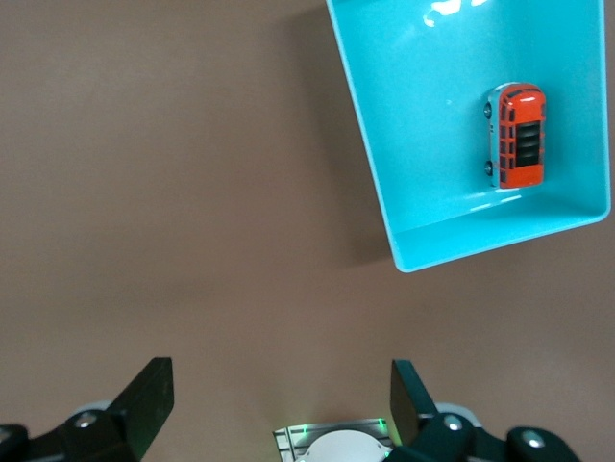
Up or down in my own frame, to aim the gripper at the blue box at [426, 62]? Up.
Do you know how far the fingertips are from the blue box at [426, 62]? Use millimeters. 419 millimeters.
